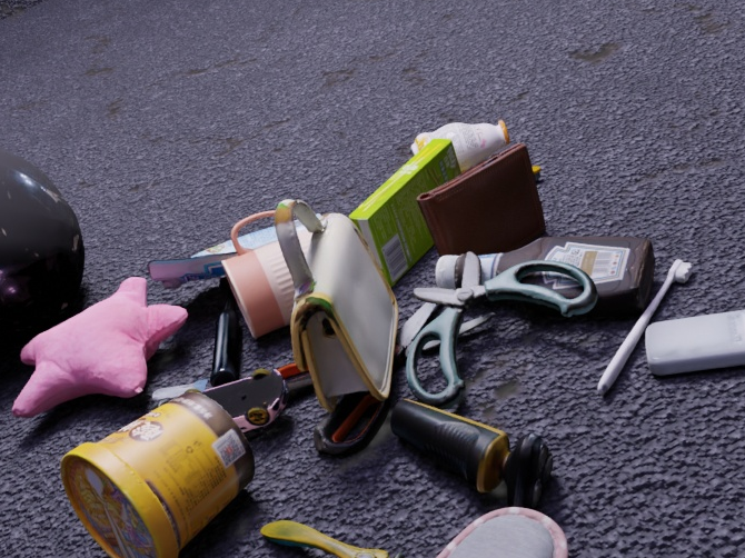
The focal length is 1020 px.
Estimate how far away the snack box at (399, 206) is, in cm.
105.5
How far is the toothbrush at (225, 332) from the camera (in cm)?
104.4
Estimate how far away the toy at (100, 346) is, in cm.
102.6
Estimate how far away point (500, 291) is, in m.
0.87
